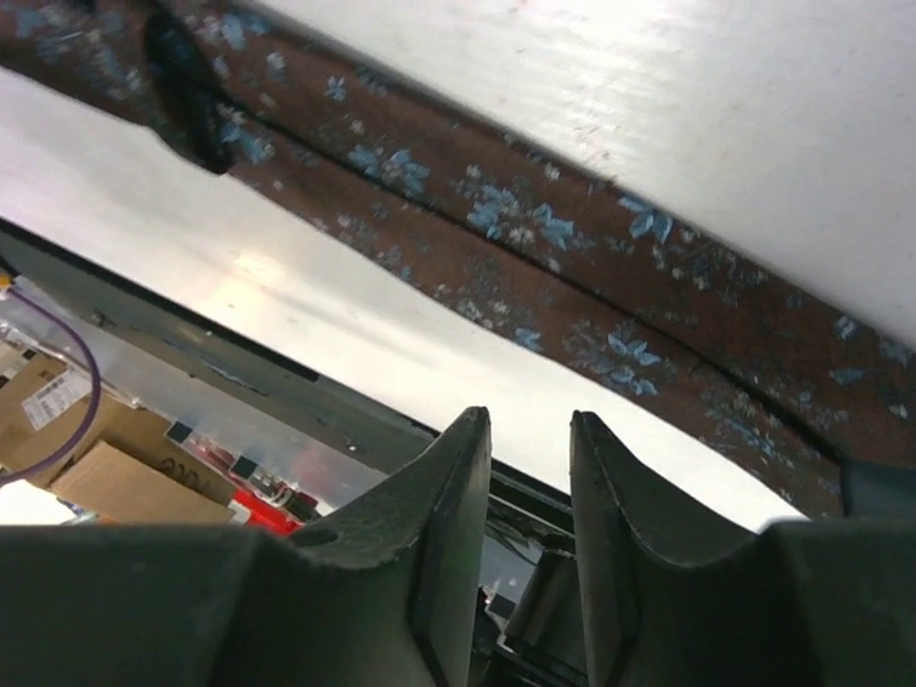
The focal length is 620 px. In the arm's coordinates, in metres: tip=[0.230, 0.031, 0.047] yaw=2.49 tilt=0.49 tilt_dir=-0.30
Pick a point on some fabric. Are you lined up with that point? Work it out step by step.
Fabric: pixel (573, 271)
Spot straight below the gripper: (576, 331)
Error right in the picture ≈ -0.003 m
Error up in the picture ≈ 0.020 m
Picture right, in the arm's axes = (cos(yaw), sin(yaw)) = (cos(2.49), sin(2.49)) = (-0.795, 0.606)
Picture up, in the arm's axes = (-sin(yaw), cos(yaw)) = (-0.606, -0.795)
Move = error right * picture right + error up * picture up = -0.003 * (-0.795, 0.606) + 0.020 * (-0.606, -0.795) = (-0.010, -0.018) m
Goal = tip + move = (0.230, 0.031) + (-0.010, -0.018) = (0.220, 0.013) m
Distance to move = sqrt((-0.010)^2 + (-0.018)^2) = 0.021 m
Lined up (within 0.02 m)? 0.021 >= 0.02, so no
